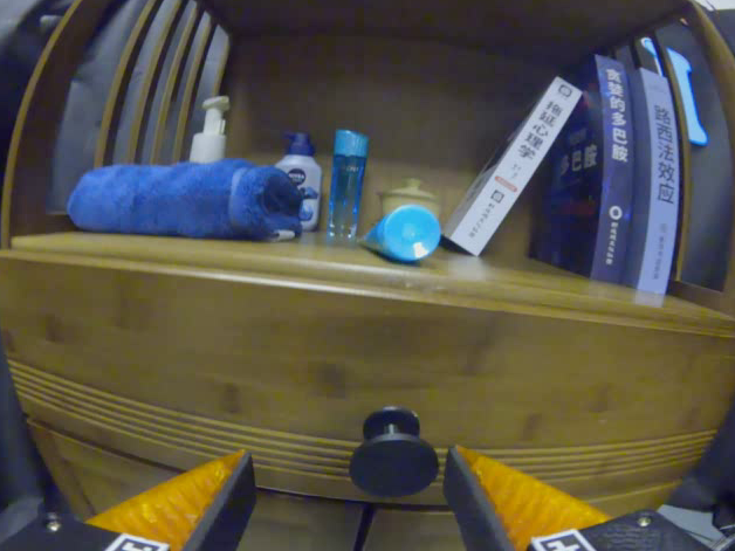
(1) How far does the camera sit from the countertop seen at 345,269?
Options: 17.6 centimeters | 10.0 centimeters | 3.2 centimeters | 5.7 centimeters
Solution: 17.6 centimeters
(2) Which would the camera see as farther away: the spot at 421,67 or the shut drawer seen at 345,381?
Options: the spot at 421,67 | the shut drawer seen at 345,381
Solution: the spot at 421,67
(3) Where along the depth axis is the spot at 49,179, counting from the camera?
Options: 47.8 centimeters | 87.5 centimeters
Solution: 47.8 centimeters
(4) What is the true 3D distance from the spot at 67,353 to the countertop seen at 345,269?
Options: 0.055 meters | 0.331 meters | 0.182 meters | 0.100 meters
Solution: 0.182 meters
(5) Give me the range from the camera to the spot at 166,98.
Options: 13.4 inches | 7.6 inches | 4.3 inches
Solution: 13.4 inches
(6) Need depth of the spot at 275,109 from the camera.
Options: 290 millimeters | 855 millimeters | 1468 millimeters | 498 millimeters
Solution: 498 millimeters
